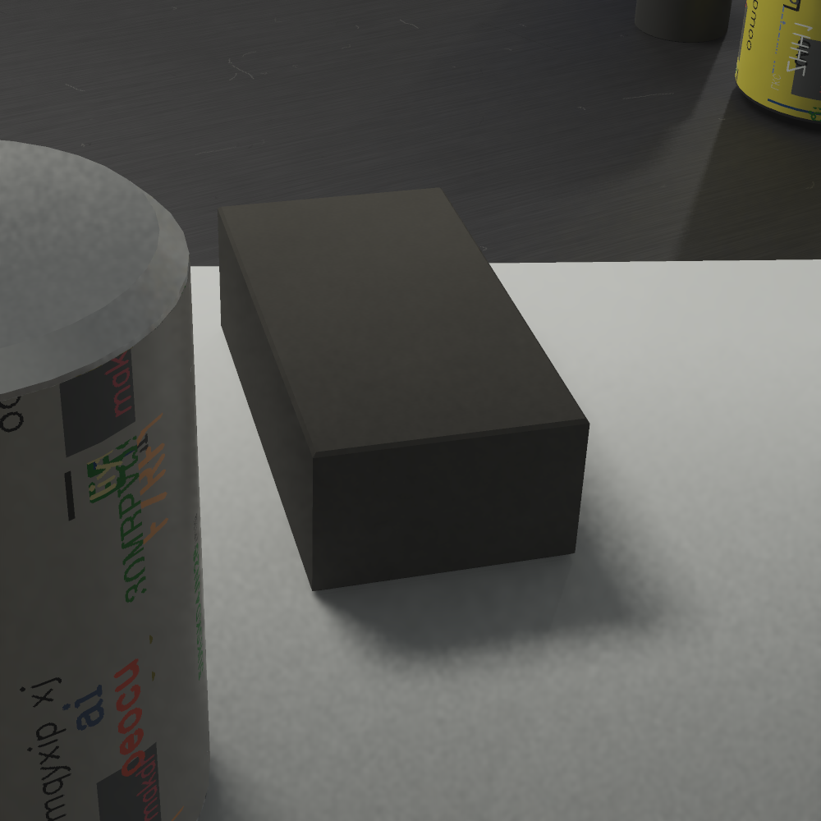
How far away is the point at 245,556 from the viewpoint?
355mm

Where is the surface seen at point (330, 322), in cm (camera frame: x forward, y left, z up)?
(36.8, 1.7, 1.9)

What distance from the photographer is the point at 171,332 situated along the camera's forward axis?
0.23 metres

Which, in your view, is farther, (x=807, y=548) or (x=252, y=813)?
(x=807, y=548)

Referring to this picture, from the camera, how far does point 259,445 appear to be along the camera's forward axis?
0.39m

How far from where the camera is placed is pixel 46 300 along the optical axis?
0.22 m

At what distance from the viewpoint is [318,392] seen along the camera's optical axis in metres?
0.34

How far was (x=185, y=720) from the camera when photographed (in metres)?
0.27

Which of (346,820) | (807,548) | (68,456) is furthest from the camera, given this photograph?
(807,548)

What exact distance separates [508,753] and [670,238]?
9.36 inches

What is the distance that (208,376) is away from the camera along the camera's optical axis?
0.41 metres

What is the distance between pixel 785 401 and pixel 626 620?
9.6 centimetres

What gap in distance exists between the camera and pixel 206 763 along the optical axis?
0.951ft

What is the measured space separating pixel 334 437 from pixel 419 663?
0.154 ft

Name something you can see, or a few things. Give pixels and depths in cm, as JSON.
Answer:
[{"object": "box", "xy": [396, 389], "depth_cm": 34.6}]

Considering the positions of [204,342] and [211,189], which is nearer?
[204,342]

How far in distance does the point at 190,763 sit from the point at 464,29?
424mm

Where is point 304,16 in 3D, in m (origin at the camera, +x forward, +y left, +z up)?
(0.651, 0.041, 0.151)
